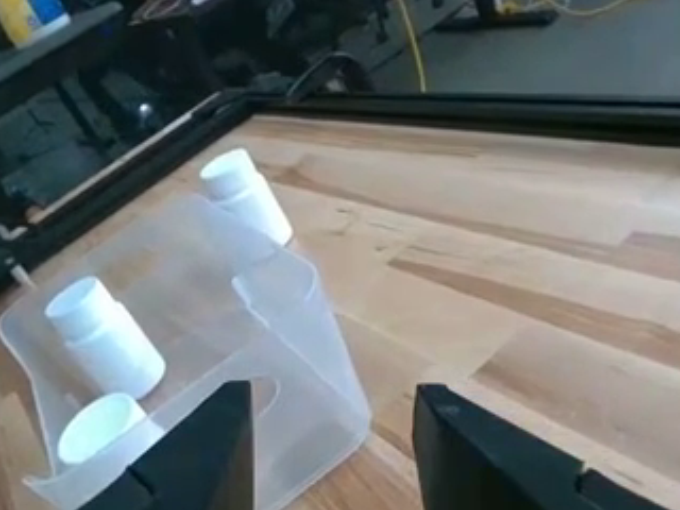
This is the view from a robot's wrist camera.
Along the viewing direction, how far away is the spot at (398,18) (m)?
Roughly 3.805 m

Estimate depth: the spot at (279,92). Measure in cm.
Roughly 76.0 cm

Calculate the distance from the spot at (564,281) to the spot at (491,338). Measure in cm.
Roughly 4.7 cm

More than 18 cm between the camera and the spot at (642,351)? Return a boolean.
True

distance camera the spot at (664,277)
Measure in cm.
Roughly 31.6 cm

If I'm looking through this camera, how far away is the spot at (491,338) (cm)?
Roughly 32.7 cm

